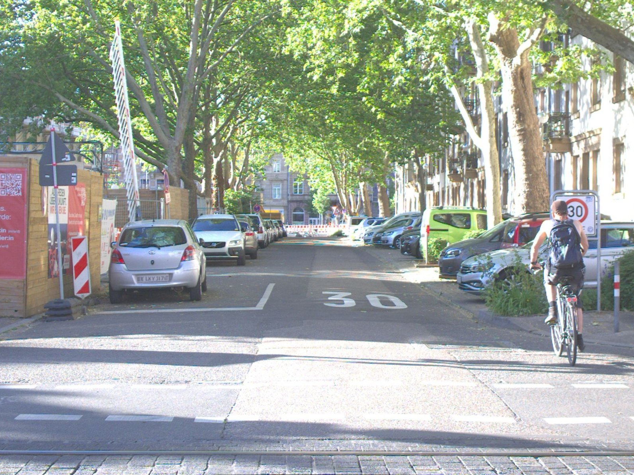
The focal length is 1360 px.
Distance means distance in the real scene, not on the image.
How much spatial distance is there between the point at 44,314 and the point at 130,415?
1098cm

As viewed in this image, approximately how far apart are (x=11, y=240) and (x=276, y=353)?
6.96 m

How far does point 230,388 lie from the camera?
13.0 meters

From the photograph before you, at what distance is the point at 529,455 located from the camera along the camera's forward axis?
956cm

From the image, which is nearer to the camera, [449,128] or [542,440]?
[542,440]

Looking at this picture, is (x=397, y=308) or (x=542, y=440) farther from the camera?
(x=397, y=308)

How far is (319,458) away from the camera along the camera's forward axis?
916cm

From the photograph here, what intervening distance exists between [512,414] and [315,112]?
218 ft

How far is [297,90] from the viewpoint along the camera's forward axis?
2858 inches

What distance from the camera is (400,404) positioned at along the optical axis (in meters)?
11.6

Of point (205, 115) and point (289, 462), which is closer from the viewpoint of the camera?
point (289, 462)

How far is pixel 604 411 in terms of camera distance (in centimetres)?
1140

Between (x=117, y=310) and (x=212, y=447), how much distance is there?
13445mm

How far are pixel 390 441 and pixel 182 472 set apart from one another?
6.22 feet

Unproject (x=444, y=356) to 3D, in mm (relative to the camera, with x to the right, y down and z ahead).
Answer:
(1477, 1363, 15691)

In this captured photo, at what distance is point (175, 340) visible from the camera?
1746 centimetres

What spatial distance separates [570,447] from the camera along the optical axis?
9.73 m

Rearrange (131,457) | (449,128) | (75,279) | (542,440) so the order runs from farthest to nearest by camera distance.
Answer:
(449,128) → (75,279) → (542,440) → (131,457)

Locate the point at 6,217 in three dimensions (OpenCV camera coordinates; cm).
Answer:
(-486, -32, 2122)

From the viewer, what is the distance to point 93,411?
1123 centimetres

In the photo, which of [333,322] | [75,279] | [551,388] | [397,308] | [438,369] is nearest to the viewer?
[551,388]

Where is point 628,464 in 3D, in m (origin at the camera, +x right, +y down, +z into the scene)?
(2.07, 1.50, 9.05)

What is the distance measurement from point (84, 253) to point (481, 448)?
51.6 ft
